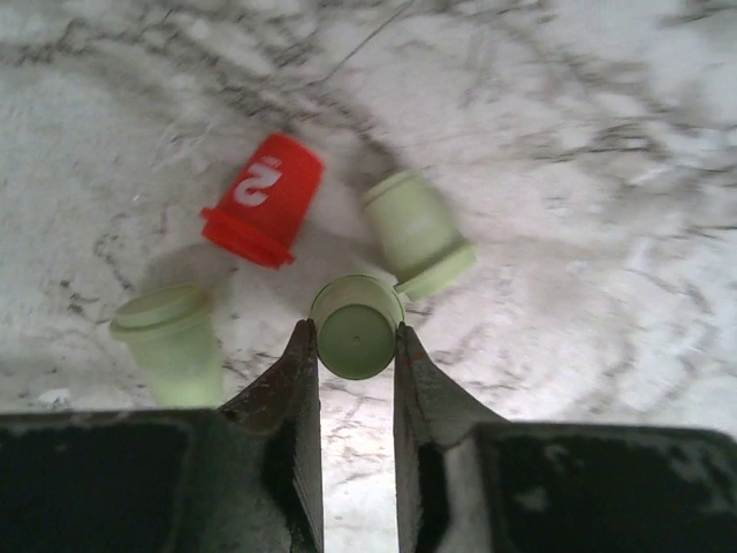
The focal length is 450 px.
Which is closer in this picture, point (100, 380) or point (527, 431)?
point (527, 431)

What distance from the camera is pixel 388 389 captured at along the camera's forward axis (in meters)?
0.196

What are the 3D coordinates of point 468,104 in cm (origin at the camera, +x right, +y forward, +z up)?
(4.1, 18.5, 7.2)

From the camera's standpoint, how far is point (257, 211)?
0.488 ft

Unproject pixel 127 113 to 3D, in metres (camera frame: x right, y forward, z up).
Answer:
(-0.090, 0.167, 0.061)

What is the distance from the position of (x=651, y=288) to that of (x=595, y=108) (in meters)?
0.087

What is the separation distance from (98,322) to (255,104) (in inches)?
4.10

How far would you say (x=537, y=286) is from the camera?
0.200 m

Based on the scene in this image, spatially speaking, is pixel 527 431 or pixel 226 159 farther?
pixel 226 159

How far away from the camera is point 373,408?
0.643 ft

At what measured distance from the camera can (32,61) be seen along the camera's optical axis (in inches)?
6.29

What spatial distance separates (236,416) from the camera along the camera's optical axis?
0.245 ft

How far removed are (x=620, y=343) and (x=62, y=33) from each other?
10.31 inches

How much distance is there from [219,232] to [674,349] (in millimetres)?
214

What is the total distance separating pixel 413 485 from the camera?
0.078 metres

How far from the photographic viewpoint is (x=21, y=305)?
0.556 ft
